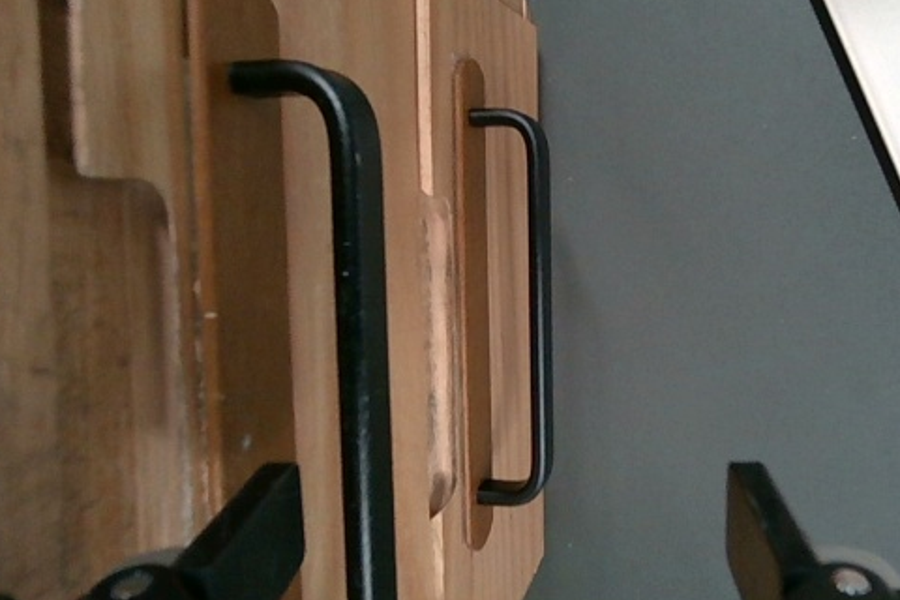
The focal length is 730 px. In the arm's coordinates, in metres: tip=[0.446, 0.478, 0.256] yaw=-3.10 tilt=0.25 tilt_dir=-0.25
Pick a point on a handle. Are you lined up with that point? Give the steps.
Handle: at (353, 143)
Going straight down, the gripper lands at: (652, 291)
Error right in the picture ≈ -0.032 m
Error up in the picture ≈ 0.071 m
Picture right, in the arm's axes = (cos(yaw), sin(yaw)) = (cos(-3.10), sin(-3.10)) = (-0.999, -0.042)
Picture up, in the arm's axes = (-sin(yaw), cos(yaw)) = (0.042, -0.999)
Move = error right × picture right + error up × picture up = -0.032 × (-0.999, -0.042) + 0.071 × (0.042, -0.999) = (0.035, -0.070) m
New position = tip + move = (0.446, 0.478) + (0.035, -0.070) = (0.481, 0.408) m
Distance to move = √(0.035² + (-0.070)²) = 0.078 m
Lined up (within 0.02 m)? 0.078 ≥ 0.02, so no
